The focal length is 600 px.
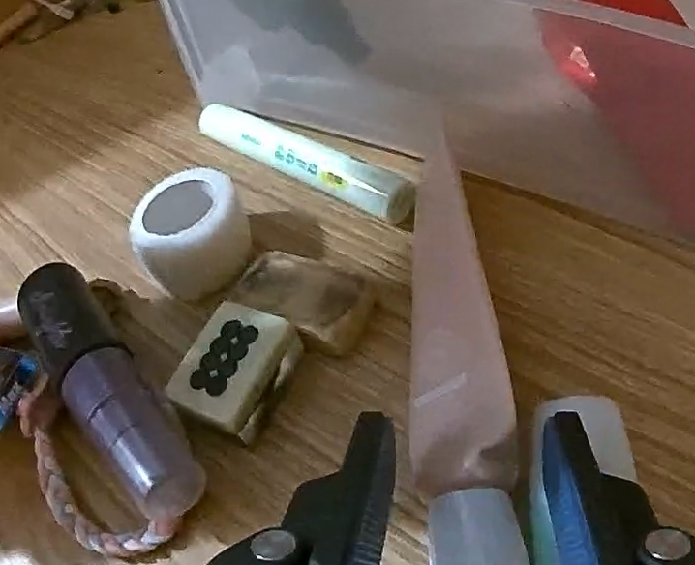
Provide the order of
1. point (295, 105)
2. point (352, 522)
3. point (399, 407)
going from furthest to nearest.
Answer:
point (295, 105) > point (399, 407) > point (352, 522)

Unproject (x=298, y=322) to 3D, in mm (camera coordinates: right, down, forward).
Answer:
(-14, 11, 165)

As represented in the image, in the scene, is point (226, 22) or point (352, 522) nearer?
point (352, 522)

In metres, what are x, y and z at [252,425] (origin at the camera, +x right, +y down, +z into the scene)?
(-0.026, 0.037, 0.154)

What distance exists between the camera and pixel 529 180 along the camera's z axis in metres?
0.185

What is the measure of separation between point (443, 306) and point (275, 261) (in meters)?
0.060

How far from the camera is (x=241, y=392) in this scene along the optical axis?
148 mm

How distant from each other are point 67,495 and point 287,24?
0.166m

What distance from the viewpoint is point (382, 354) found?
0.165 metres

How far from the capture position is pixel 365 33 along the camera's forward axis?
177mm

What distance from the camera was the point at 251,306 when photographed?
17.2 centimetres

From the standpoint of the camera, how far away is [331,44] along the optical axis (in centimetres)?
19.0

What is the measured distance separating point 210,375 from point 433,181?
86 millimetres

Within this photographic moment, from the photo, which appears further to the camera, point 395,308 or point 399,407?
point 395,308

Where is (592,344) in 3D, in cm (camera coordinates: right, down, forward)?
(6.6, 1.7, 15.1)

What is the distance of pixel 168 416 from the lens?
0.488ft

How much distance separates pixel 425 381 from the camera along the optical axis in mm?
131

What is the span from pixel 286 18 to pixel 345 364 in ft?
0.387

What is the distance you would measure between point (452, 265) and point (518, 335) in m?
0.028

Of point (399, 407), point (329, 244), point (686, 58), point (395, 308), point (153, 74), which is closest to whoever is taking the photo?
point (686, 58)

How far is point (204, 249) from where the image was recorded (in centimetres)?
17.9

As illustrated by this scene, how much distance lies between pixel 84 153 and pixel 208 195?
12.3 cm

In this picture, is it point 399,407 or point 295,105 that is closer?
point 399,407
